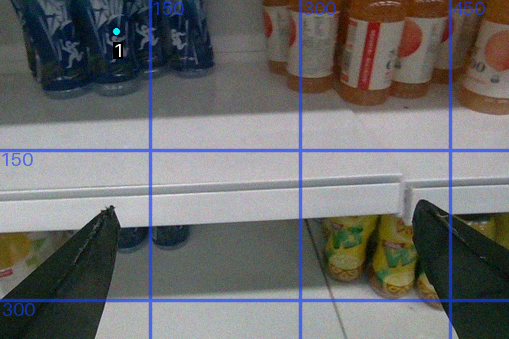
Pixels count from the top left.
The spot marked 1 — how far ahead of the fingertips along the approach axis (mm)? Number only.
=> 393
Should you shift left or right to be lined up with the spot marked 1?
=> left
